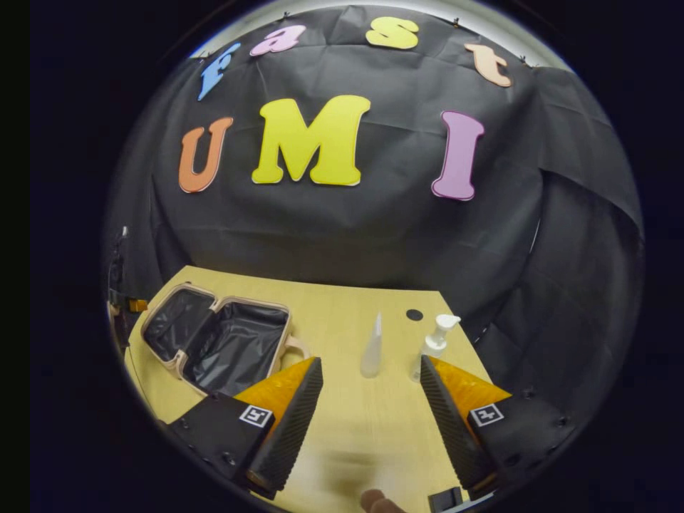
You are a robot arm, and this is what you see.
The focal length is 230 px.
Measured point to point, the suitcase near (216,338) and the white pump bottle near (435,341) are 20.3 inches apart.
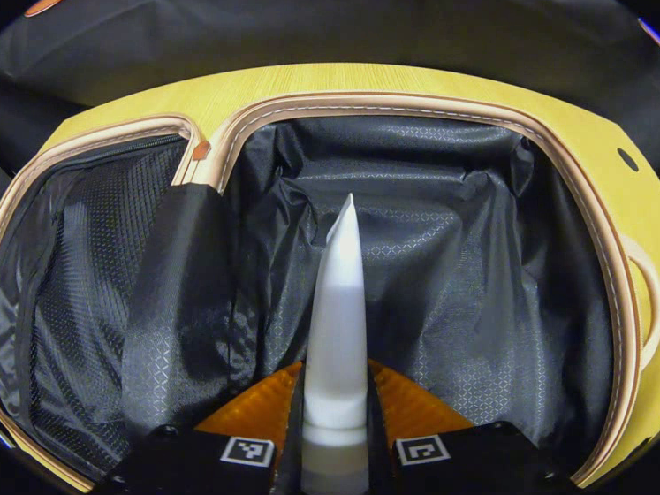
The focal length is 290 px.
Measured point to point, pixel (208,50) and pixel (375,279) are 14.9 inches apart.
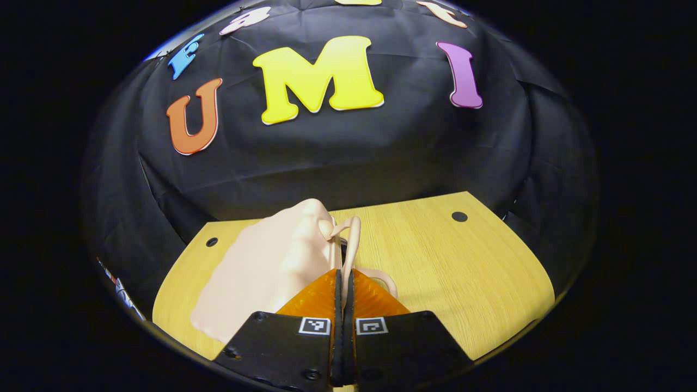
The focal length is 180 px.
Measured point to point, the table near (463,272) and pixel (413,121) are 17.4 inches apart.
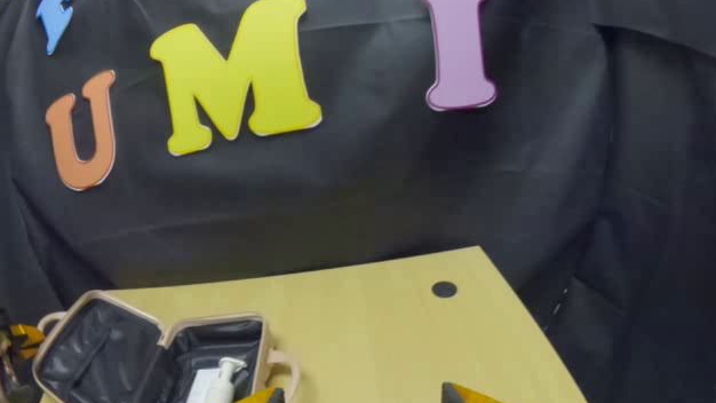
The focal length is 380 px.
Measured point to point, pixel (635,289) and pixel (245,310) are 40.3 inches apart.
